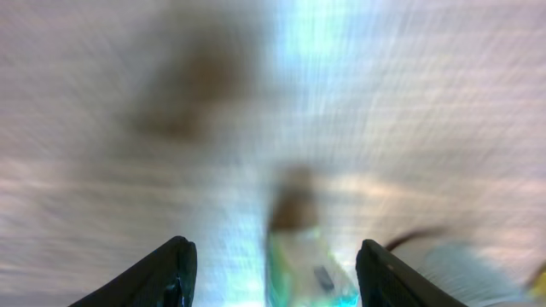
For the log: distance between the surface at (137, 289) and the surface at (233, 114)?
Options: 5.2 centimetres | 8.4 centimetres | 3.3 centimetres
8.4 centimetres
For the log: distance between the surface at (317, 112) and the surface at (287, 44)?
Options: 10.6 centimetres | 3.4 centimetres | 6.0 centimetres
3.4 centimetres
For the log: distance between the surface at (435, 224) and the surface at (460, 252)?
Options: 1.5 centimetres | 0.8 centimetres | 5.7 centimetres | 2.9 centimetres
2.9 centimetres
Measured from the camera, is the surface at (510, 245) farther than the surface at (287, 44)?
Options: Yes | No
Yes
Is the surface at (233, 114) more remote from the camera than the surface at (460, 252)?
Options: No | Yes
No
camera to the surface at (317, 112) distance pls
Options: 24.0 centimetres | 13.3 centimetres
13.3 centimetres
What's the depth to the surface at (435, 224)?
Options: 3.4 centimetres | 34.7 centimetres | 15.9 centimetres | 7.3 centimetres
15.9 centimetres
